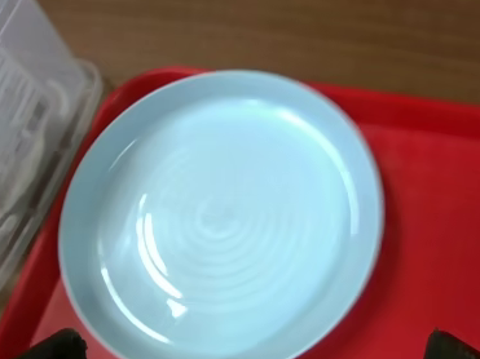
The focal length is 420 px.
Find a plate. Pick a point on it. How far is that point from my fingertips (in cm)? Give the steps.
Where the fingertips would meet: pixel (252, 350), depth ≈ 9.5 cm
Plate: pixel (224, 209), depth ≈ 25.6 cm
Ahead = object depth - fingertip depth = 25.6 - 9.5 = 16.1 cm
Right of the fingertips ≈ -1.7 cm
Down from the fingertips ≈ -2.7 cm
Total distance = √(ahead² + right² + down²) = √(16.1² + (-1.7)² + (-2.7)²) = 16.4 cm
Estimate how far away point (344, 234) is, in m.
0.231
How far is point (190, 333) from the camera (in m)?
0.231
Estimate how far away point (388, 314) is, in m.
0.219
